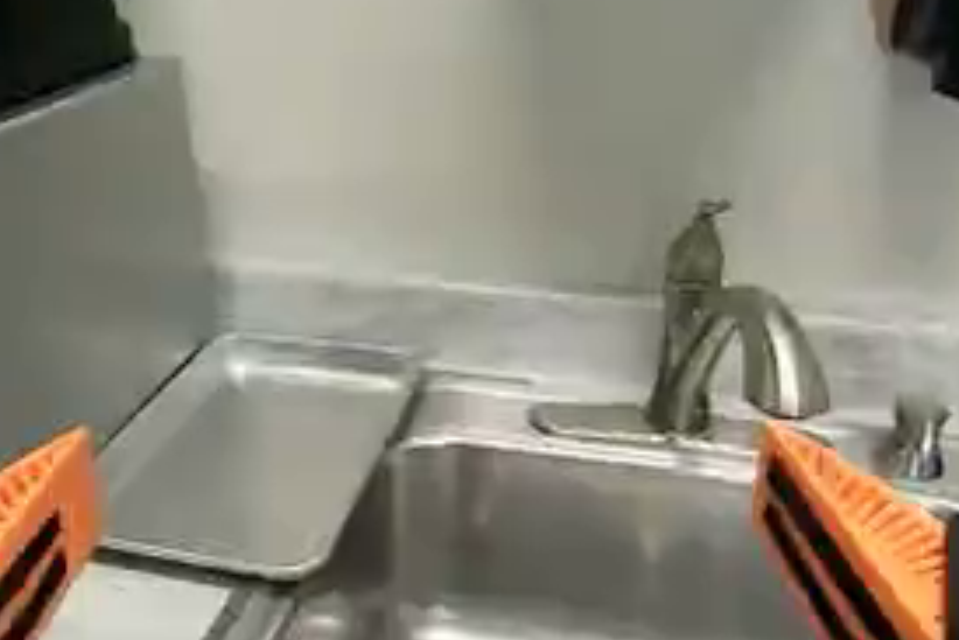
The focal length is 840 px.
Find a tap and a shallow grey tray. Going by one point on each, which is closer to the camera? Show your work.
Tap: at (775, 382), depth ≈ 51.2 cm
Shallow grey tray: at (236, 470), depth ≈ 73.6 cm
Compare the depths: 51.2 < 73.6
Closer: tap
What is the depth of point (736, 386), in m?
0.822
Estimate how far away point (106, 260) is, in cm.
69.6
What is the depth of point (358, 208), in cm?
87.5
